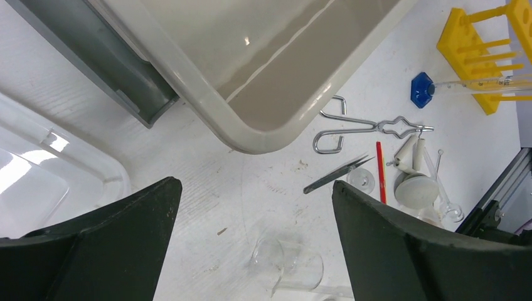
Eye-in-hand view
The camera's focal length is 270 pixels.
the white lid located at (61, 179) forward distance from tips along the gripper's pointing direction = 0.04 m.
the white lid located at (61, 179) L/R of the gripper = Left.
